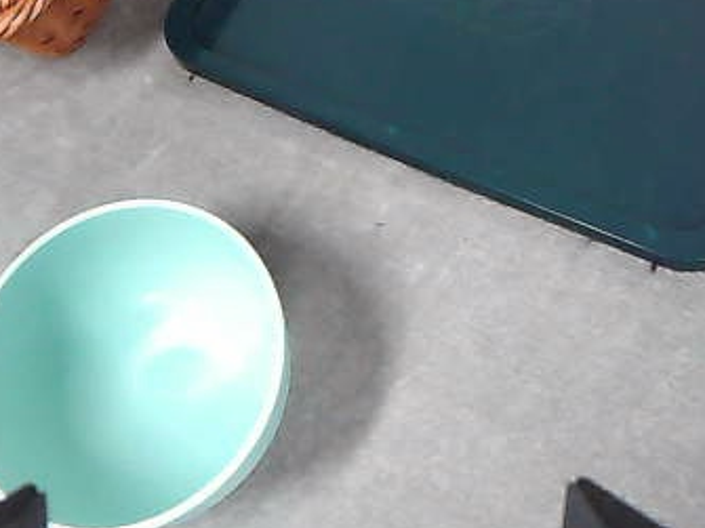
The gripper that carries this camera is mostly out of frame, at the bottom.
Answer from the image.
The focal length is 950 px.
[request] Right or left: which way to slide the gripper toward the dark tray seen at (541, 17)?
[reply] Right
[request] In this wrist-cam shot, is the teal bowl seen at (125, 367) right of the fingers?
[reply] No
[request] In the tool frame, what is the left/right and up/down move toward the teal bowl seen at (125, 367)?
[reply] Left by 0.073 meters, then down by 0.097 meters
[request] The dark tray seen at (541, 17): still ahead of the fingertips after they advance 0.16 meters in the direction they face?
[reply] Yes
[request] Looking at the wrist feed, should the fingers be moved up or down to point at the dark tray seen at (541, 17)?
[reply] Up
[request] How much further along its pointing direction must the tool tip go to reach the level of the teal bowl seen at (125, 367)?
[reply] Roughly 0.240 meters
